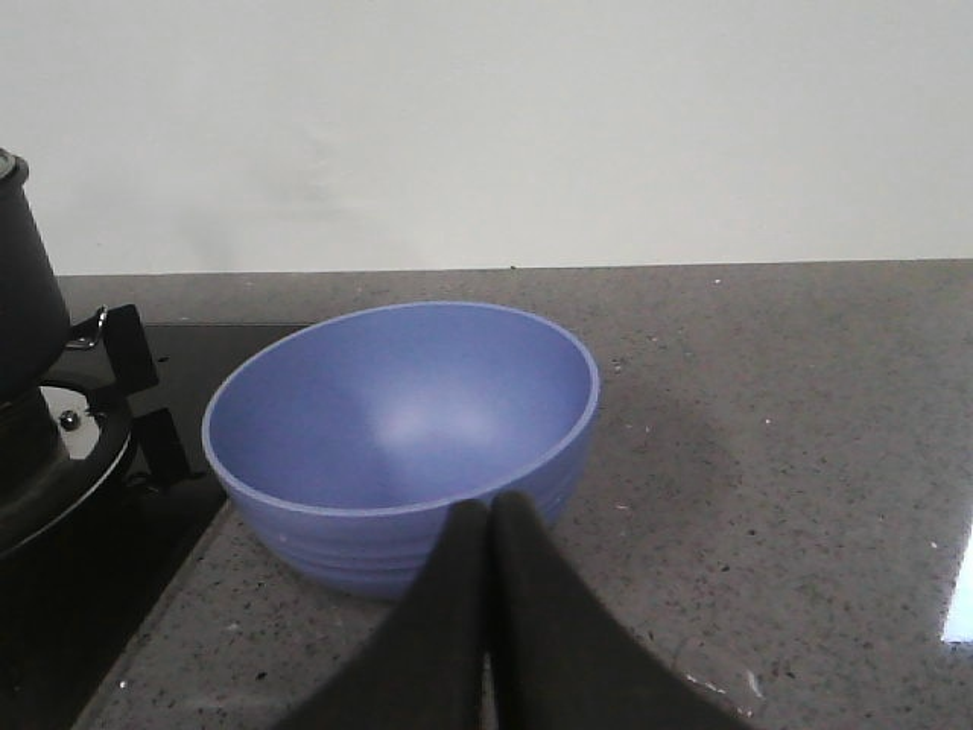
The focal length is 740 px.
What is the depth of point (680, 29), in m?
0.480
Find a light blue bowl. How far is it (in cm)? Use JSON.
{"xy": [386, 414], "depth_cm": 35.3}
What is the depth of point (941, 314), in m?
0.458
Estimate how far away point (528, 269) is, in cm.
56.7
